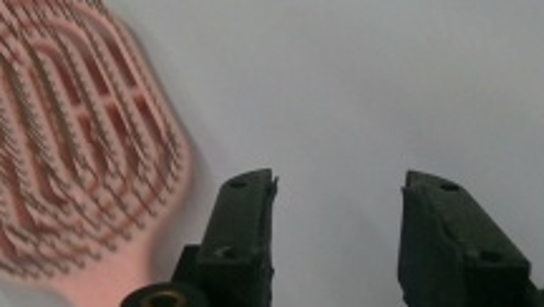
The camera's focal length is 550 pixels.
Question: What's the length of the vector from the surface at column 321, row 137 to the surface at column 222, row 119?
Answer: 3 centimeters

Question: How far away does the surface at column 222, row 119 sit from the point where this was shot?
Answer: 19 centimeters

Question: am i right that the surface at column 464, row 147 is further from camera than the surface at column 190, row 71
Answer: no

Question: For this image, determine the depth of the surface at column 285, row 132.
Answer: 19 centimeters

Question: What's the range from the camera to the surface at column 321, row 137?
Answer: 18 centimeters

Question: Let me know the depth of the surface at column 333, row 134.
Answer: 18 centimeters

